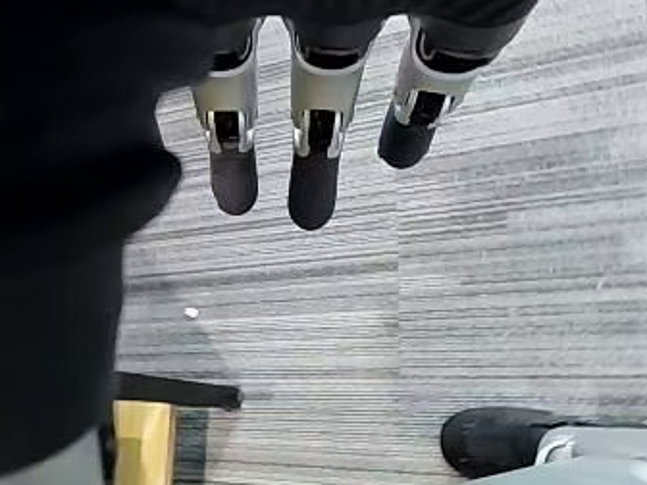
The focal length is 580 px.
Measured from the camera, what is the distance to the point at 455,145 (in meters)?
0.64

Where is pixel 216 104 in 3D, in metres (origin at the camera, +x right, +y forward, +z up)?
(-0.024, 0.129, 0.031)

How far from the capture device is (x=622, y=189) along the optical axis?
1.873ft

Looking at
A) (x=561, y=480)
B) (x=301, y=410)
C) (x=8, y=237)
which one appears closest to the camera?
(x=8, y=237)

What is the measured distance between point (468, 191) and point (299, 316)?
0.23 m

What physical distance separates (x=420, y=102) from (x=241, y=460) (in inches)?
22.42

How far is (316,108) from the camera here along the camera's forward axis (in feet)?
0.46

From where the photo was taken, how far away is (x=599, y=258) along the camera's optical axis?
562 millimetres

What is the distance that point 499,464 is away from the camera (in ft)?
1.73

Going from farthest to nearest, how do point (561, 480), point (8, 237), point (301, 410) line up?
point (301, 410)
point (561, 480)
point (8, 237)

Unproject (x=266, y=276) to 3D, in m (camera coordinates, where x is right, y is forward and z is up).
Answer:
(-0.067, 0.677, -0.039)

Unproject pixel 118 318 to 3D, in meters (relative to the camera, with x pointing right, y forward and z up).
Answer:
(-0.022, 0.062, -0.008)

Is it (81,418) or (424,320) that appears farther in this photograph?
(424,320)

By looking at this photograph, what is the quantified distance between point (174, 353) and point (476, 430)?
356mm

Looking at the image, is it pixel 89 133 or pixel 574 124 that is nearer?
pixel 89 133

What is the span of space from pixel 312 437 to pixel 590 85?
45.5 cm

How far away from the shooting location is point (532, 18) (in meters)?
0.64

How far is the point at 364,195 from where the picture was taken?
660 mm

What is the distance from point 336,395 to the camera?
61.3 cm

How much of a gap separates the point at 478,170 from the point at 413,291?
144 millimetres

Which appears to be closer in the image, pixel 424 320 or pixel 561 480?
pixel 561 480

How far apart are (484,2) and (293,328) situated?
0.58 meters

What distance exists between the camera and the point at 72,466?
2.35 inches
